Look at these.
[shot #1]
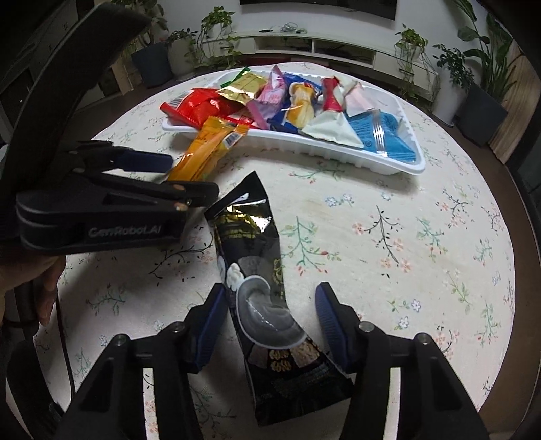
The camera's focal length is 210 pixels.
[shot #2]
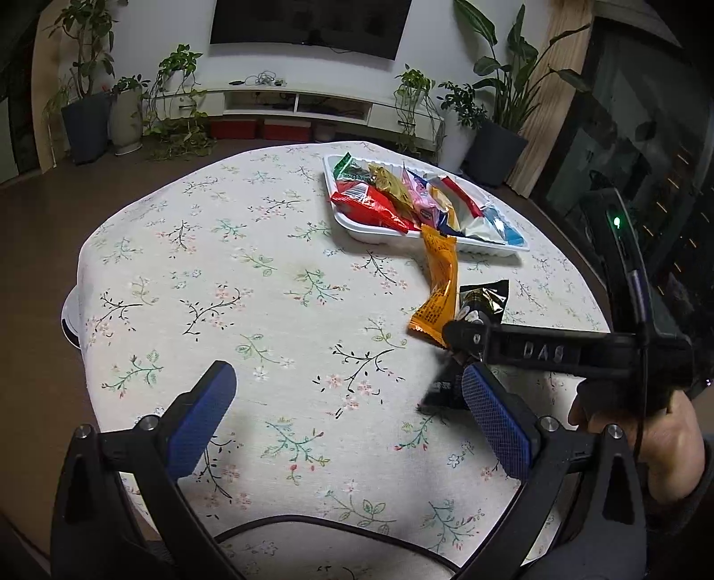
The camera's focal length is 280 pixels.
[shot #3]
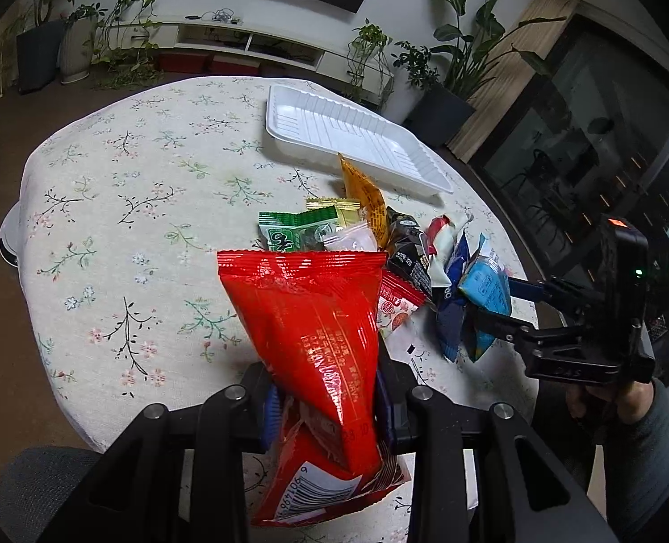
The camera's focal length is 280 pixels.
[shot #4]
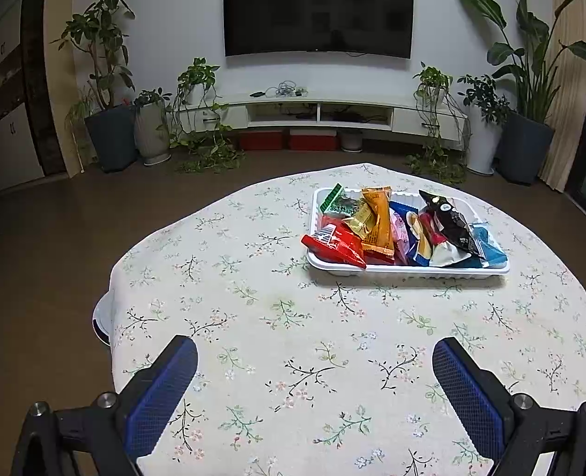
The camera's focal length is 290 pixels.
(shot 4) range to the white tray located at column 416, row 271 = 30.7cm.
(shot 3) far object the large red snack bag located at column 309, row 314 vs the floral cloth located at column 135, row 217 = The floral cloth.
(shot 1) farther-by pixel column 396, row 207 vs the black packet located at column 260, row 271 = 4.0cm.
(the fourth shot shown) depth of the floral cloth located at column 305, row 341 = 27.2cm.
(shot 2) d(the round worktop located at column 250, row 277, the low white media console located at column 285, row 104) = 191.0cm.
